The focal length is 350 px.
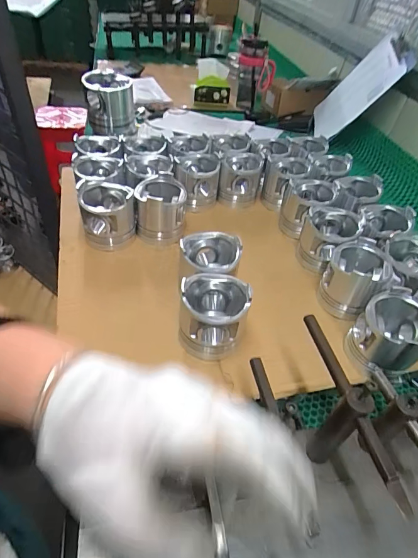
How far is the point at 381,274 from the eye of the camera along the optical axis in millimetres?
507

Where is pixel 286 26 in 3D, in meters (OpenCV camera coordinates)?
(0.411, -1.337, 1.940)

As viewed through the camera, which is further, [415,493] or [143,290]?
[143,290]

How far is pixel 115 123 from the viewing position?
89.0 centimetres

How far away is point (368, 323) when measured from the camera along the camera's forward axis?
0.44 m

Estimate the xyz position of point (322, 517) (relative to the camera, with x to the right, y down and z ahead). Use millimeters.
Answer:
(102, 214, 307)

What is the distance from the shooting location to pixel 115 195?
581mm

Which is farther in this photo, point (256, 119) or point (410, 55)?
point (256, 119)

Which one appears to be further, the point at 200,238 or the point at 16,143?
the point at 16,143

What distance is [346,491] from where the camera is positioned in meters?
0.33

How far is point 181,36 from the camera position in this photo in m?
1.92

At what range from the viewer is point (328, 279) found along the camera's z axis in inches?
20.61

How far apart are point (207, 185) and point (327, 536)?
551 millimetres

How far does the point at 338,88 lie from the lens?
51.36 inches

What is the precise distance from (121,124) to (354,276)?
707 mm

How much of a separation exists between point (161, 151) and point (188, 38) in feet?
5.38

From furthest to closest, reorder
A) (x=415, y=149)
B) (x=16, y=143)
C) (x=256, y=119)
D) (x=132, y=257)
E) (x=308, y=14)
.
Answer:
(x=308, y=14)
(x=256, y=119)
(x=415, y=149)
(x=16, y=143)
(x=132, y=257)

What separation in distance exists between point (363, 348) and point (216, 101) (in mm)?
1246

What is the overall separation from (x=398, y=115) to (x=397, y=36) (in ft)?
0.83

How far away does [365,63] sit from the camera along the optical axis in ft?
3.99

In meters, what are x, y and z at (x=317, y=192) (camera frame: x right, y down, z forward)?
(0.203, -0.162, 0.673)

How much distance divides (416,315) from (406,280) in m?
0.07

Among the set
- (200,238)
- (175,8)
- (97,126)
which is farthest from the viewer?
(175,8)
